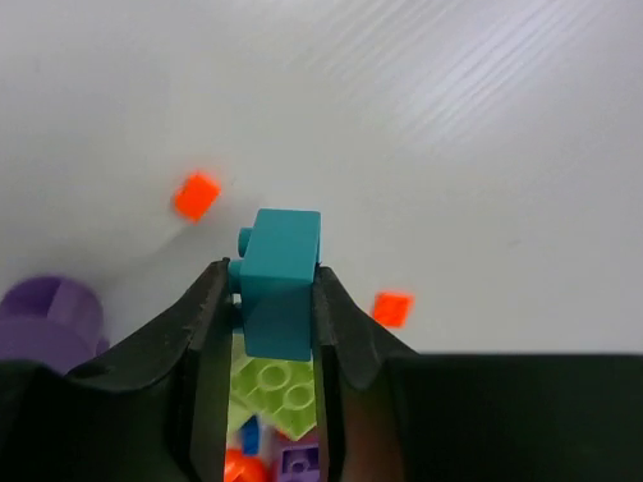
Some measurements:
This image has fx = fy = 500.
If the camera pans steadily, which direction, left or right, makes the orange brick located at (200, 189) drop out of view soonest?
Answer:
right
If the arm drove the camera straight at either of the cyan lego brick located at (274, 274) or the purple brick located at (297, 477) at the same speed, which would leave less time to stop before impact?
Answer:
the cyan lego brick
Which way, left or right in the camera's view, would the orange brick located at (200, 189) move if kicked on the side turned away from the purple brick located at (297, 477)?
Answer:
right
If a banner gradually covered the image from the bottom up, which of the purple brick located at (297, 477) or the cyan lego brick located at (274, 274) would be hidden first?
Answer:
the purple brick
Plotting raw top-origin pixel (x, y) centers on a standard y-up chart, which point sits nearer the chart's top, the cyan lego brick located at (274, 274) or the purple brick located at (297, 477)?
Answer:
the purple brick
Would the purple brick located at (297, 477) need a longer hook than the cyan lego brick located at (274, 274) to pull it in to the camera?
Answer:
yes
